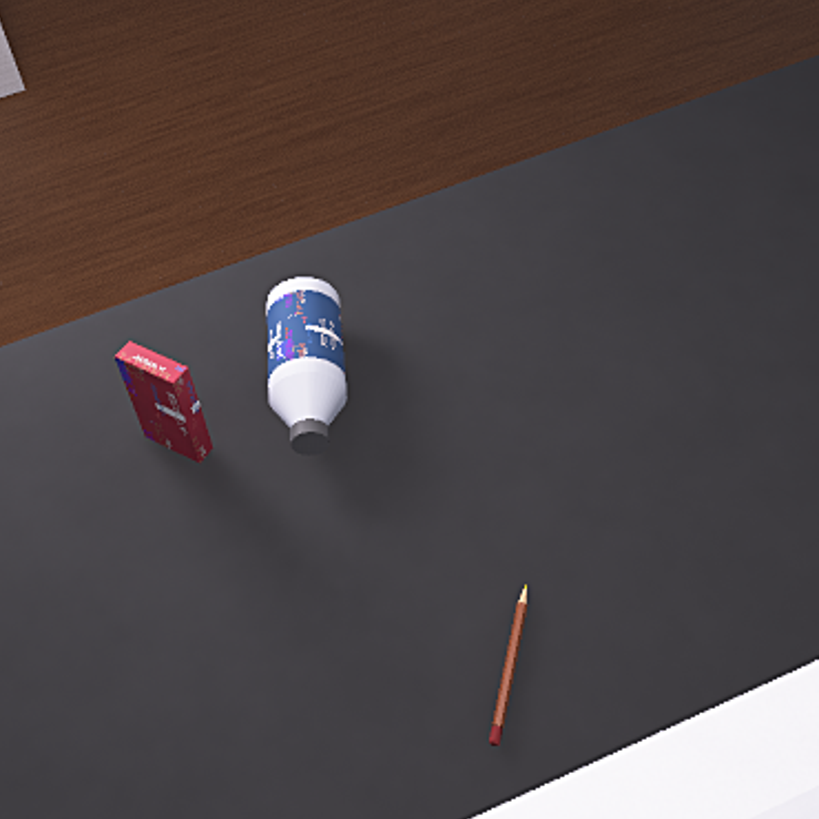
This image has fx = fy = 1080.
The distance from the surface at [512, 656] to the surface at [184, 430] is 11.8 inches.
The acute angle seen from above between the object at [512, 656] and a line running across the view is 76°.
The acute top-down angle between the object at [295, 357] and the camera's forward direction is 2°.
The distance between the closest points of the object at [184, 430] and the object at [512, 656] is 10.8 inches.
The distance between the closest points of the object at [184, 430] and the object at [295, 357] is 2.1 inches.
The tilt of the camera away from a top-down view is 39°.
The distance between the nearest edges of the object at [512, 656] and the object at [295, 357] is 7.2 inches.
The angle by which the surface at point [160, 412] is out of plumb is 0°.
